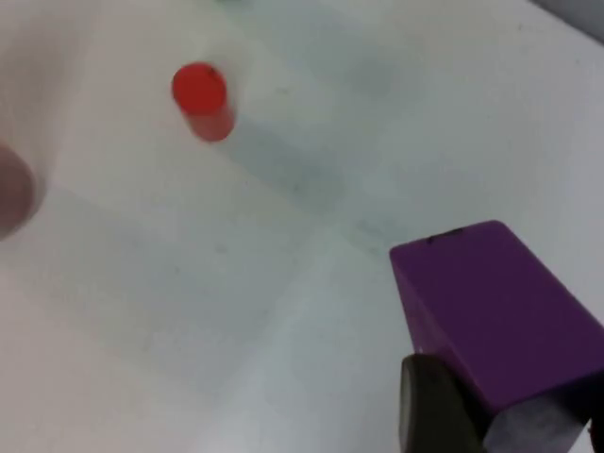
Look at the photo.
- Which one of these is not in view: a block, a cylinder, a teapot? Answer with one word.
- Teapot
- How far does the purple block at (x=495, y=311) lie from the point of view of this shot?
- 11.4 centimetres
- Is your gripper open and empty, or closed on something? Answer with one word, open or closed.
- Closed
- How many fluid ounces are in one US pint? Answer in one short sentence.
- There are 16 US fluid ounces in one US pint.
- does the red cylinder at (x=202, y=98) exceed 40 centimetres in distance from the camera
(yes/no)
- no
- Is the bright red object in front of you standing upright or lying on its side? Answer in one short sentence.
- The bright red object is standing upright.
